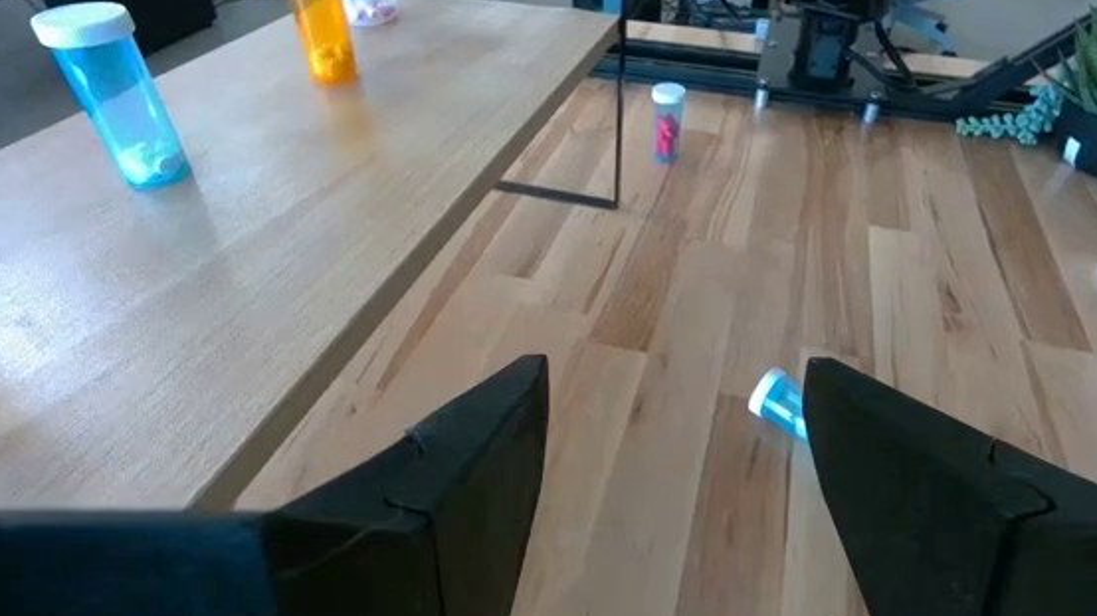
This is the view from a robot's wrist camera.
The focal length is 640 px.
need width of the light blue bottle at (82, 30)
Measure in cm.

It measures about 2.5 cm.

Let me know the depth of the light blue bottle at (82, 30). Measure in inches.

About 8.1 in from the camera.

